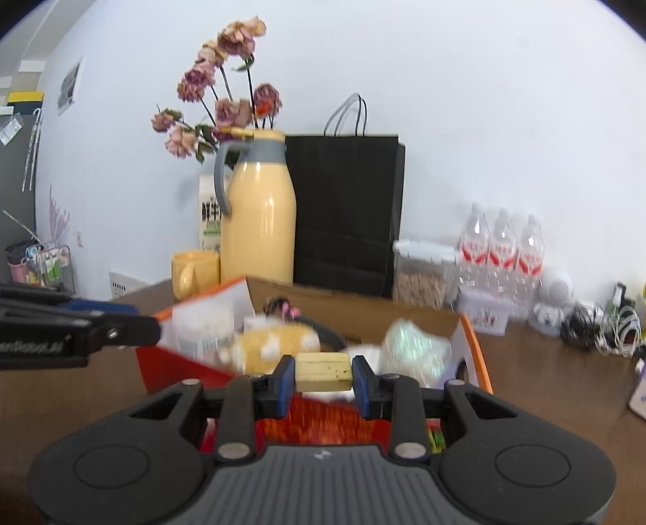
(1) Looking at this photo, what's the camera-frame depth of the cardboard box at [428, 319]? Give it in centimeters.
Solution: About 38.4 cm
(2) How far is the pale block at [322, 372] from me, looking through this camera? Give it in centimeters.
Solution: About 12.6 cm
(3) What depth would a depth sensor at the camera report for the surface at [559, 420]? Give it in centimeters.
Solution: About 25.0 cm
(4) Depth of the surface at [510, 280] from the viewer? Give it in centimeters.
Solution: About 51.8 cm
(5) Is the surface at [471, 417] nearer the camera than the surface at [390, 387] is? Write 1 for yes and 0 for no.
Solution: 1
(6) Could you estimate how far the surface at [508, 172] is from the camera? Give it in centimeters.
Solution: About 50.7 cm
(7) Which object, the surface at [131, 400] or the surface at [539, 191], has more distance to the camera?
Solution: The surface at [539, 191]
